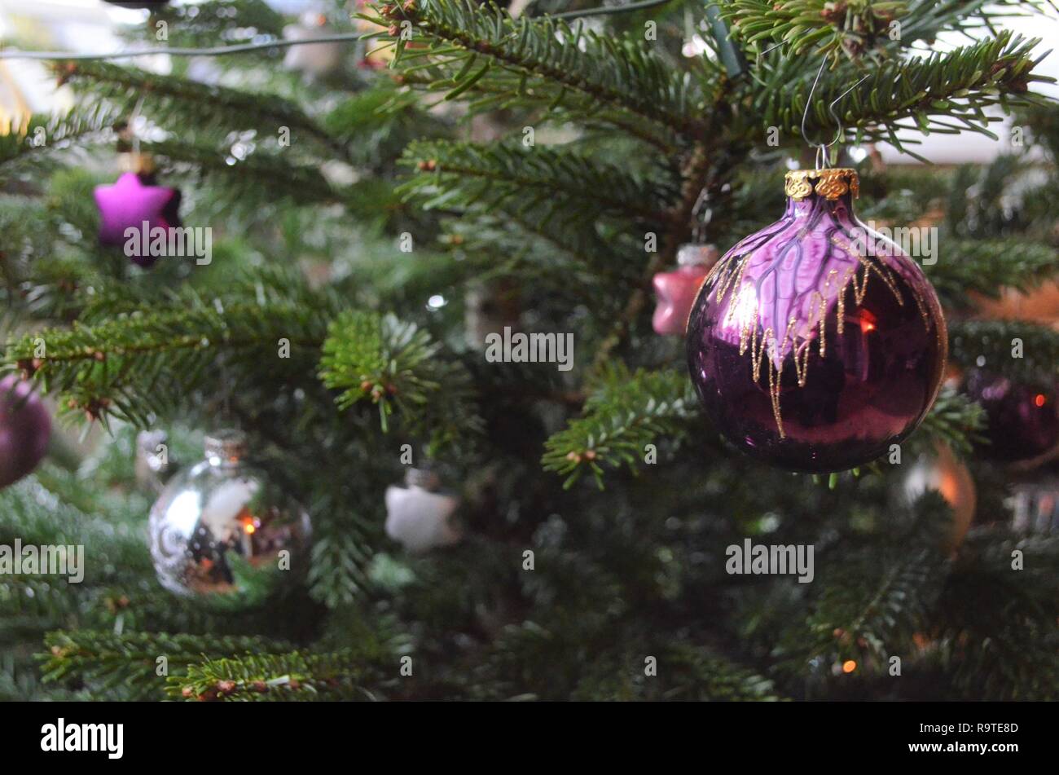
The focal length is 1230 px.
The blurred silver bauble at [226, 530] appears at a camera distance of 417 mm.
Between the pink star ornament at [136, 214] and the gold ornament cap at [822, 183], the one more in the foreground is the gold ornament cap.
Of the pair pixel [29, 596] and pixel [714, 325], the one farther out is pixel [29, 596].
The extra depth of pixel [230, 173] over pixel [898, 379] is 180 mm.
